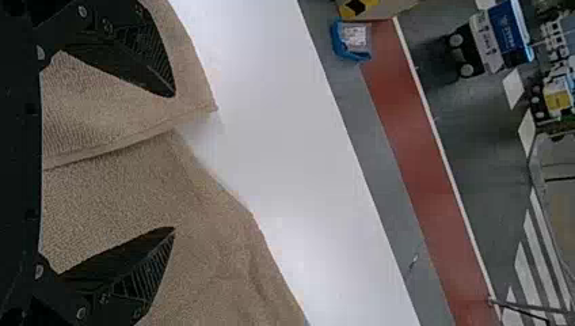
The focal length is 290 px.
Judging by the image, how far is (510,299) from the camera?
323.5 cm

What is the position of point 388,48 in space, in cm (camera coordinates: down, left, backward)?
(-95.6, -85.0, -246.2)

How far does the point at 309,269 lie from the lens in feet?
1.134

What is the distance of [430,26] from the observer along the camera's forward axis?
3.298 m

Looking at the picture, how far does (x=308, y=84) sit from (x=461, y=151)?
3.322 metres

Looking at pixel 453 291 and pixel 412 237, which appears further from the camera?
pixel 453 291

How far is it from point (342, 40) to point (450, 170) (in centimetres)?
178.5

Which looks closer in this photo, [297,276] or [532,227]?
[297,276]

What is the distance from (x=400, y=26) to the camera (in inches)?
107.64

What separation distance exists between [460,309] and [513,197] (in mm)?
2698

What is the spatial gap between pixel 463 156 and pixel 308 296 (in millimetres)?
3374

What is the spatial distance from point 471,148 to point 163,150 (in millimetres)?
3843

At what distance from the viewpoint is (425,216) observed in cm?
228.4

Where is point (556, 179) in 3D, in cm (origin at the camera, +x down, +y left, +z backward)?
(33.9, -504.8, -545.6)

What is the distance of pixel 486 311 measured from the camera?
2.736 meters

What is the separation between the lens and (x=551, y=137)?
6.842 meters

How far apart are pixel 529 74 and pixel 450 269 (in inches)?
314.12

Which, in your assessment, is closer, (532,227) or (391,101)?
(391,101)

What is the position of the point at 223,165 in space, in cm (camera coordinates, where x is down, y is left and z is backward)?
(0.3, 6.5, -29.8)

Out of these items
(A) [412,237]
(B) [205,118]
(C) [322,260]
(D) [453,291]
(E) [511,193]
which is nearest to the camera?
(B) [205,118]

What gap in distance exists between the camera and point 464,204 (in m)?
2.908

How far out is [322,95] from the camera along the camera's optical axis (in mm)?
416

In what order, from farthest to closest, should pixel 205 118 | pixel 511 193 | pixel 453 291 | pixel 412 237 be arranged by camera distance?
pixel 511 193 → pixel 453 291 → pixel 412 237 → pixel 205 118
